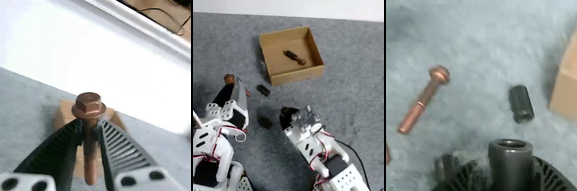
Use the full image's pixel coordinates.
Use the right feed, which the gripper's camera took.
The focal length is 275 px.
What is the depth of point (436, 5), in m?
0.341
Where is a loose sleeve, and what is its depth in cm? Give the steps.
Position in the image: (521, 103)
Opposite edges: (510, 106), (530, 101)
Size in the image = sqrt((530 - 510)**2 + (106 - 101)**2) = 21 px
Real size ~ 1.8 cm
Depth = focal length * real size / size in the image = 275 * 1.8 / 21 = 23.6 cm
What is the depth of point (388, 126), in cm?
22.9
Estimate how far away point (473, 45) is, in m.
0.305
